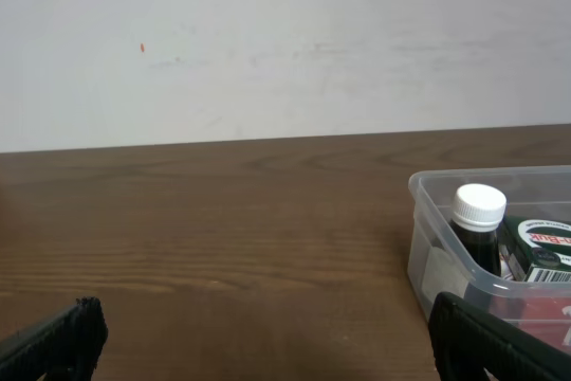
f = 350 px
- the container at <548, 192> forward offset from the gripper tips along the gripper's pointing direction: 194 millimetres
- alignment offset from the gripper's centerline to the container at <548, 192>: right: 251 millimetres, down: 58 millimetres
